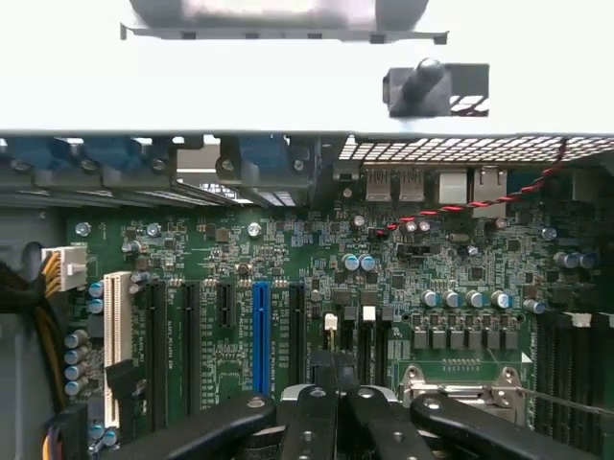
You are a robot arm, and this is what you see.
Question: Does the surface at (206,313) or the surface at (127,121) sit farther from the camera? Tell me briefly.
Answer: Looks like the surface at (206,313).

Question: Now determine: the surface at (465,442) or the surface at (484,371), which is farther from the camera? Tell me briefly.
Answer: The surface at (484,371), I'd say.

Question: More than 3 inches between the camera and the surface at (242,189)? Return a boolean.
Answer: True

